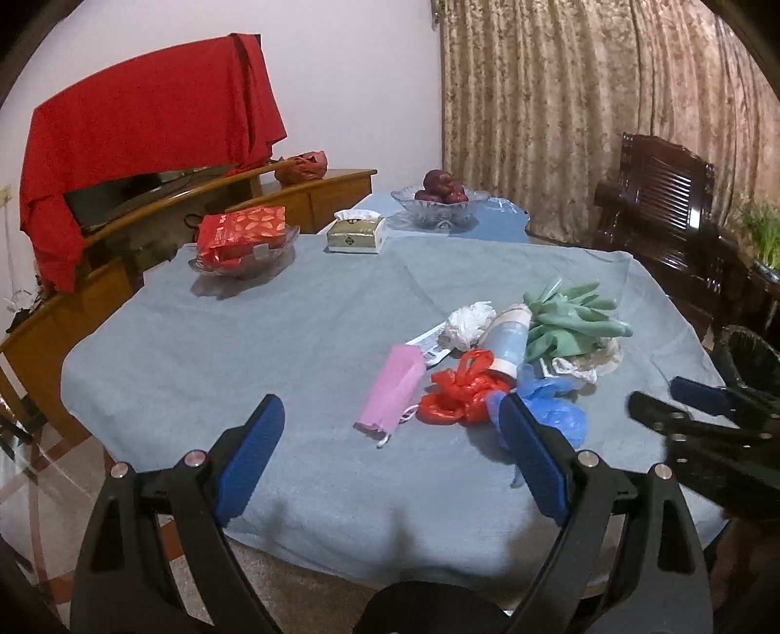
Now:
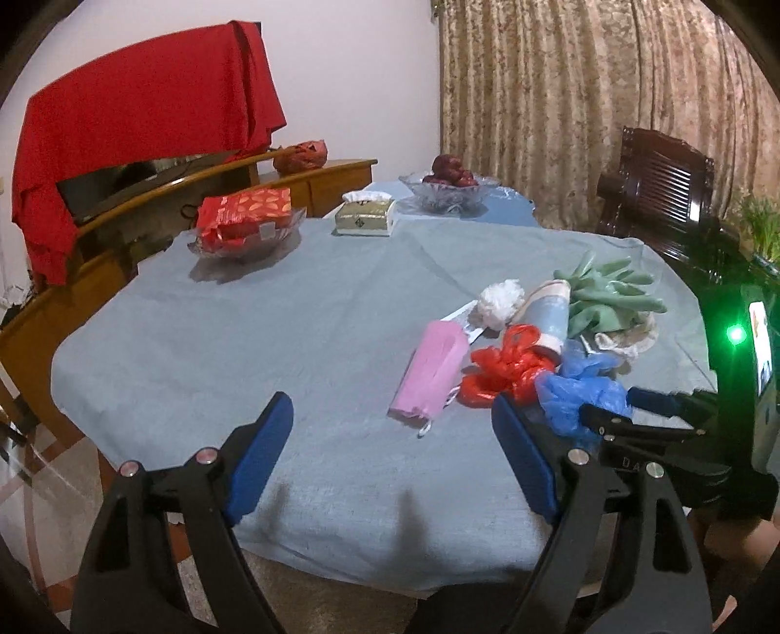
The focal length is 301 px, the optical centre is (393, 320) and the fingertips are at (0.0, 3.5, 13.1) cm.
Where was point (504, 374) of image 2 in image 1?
[457, 395]
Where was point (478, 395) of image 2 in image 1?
[434, 413]
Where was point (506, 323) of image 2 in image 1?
[472, 344]
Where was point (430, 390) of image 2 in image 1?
[387, 408]
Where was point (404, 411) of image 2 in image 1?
[366, 425]
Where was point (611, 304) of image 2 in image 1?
[571, 330]
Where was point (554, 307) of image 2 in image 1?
[512, 332]
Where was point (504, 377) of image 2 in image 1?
[456, 398]
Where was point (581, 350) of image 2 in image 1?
[534, 374]
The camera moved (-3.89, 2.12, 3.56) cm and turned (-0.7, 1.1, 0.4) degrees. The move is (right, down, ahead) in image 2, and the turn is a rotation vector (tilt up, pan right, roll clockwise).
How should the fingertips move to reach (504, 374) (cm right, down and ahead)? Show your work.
In image 1: (457, 395)
Lens distortion: too large to triangulate
Depth: about 24.4 cm
Right of the camera: about 9.6 cm
Down from the camera: about 4.6 cm
Offset = (right, down, depth) - fingertips = (9.6, 4.6, 24.4) - (0.0, 3.5, 13.1) = (9.6, 1.1, 11.3) cm
Between the fingers? no
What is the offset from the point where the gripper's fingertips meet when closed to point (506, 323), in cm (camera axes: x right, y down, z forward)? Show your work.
In image 1: (472, 344)
Lens distortion: too large to triangulate
Depth: about 33.1 cm
Right of the camera: about 13.1 cm
Down from the camera: about 0.3 cm
Offset = (right, down, depth) - fingertips = (13.1, 0.3, 33.1) - (0.0, 3.5, 13.1) = (13.1, -3.2, 20.0) cm
Between the fingers? no
